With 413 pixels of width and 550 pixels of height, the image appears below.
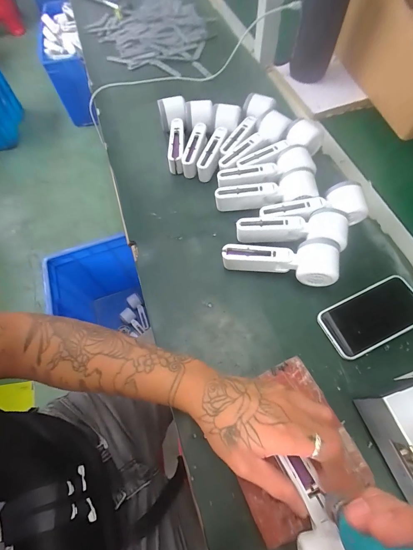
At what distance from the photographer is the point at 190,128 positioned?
0.526 metres

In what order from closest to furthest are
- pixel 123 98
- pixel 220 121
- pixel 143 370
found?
pixel 143 370 < pixel 220 121 < pixel 123 98

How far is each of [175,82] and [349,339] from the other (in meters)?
0.646

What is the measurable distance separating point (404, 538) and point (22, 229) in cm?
166.1

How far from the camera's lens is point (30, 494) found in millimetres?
271

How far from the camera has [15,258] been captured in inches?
54.43

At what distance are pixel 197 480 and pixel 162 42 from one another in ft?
3.232

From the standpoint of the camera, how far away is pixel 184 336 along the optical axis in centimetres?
40.0

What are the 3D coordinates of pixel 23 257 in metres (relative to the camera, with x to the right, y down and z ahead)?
(-0.907, -0.086, 1.374)

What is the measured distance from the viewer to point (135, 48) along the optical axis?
77.0 cm

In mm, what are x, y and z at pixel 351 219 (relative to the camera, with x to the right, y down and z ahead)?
(231, -89, 442)

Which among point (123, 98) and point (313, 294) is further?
point (123, 98)

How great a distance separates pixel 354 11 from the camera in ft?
1.872

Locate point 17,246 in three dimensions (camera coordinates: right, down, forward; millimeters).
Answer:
(-944, -142, 1383)

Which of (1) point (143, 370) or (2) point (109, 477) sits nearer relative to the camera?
(1) point (143, 370)

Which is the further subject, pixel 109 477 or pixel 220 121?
pixel 220 121

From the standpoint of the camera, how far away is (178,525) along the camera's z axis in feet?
1.450

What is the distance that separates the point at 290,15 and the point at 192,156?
1.219 ft

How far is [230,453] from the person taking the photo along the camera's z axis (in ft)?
0.843

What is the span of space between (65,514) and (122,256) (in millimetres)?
830

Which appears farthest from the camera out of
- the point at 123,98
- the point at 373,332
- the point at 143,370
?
the point at 123,98

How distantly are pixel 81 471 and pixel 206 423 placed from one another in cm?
18.3

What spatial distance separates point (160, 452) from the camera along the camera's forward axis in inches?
19.93
